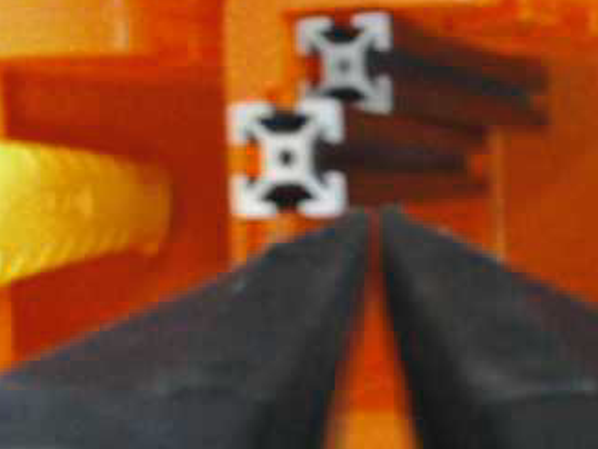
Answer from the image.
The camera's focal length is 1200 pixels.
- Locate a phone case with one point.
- I don't see a phone case.
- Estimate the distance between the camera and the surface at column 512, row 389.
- 8.7cm
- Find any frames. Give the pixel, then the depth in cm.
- column 313, row 120, 21.0cm
